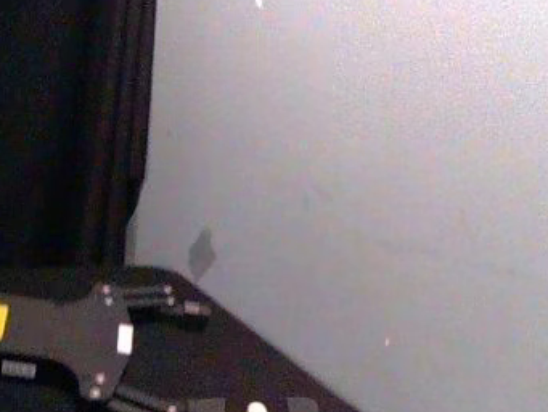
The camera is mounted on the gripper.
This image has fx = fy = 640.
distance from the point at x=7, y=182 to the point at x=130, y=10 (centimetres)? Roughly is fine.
31 centimetres.
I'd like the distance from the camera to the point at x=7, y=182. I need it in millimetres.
910 millimetres.
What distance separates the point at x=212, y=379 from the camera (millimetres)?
607 millimetres.
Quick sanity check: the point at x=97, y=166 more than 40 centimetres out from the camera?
Yes.
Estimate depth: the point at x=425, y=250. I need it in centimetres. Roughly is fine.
54 centimetres.
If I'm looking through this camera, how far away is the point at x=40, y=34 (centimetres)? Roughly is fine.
89 centimetres.
